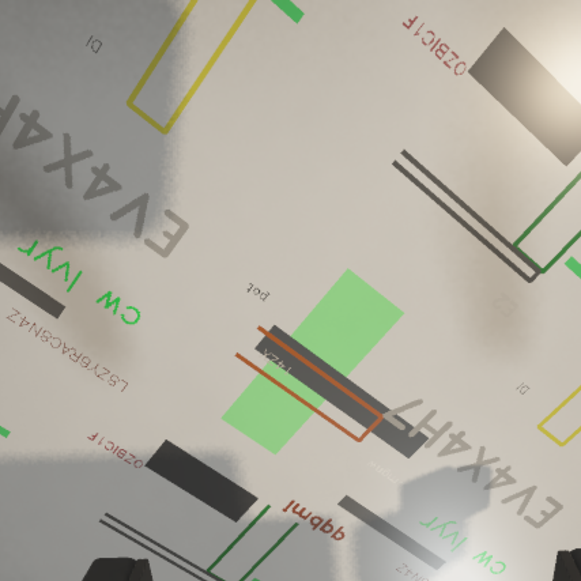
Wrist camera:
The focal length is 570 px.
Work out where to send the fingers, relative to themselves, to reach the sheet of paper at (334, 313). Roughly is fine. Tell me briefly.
Approximately 4 millimeters left, 38 millimeters up and 33 millimeters forward.
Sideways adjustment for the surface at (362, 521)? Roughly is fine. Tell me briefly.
Roughly 3 millimeters right for the surface at (362, 521).
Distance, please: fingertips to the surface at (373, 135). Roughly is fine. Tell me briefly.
81 millimeters in a straight line.
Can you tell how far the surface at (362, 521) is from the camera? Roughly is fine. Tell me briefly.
It's roughly 138 millimeters from the lens.
